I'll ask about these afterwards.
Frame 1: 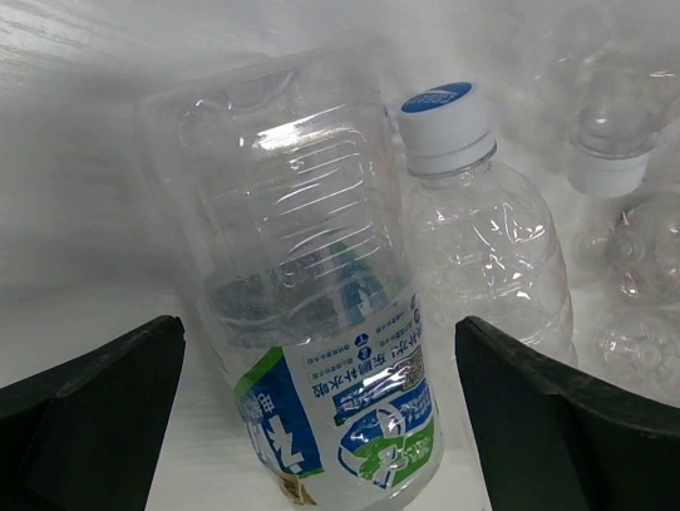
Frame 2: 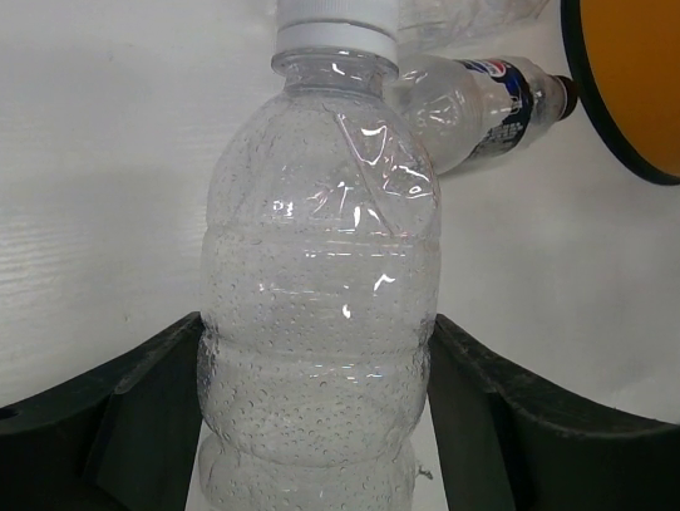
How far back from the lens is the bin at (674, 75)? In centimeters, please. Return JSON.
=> {"value_cm": 33.8}
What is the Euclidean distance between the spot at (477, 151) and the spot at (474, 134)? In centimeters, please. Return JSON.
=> {"value_cm": 1.7}
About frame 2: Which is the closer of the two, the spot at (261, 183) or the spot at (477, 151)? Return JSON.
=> {"value": "spot at (261, 183)"}
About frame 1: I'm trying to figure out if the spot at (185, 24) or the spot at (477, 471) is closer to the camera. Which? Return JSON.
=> {"value": "spot at (185, 24)"}
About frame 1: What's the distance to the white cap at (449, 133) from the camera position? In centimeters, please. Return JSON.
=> {"value_cm": 16.0}
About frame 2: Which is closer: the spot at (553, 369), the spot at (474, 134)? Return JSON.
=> {"value": "spot at (474, 134)"}
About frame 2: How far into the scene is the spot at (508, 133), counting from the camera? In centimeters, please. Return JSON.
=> {"value_cm": 26.9}
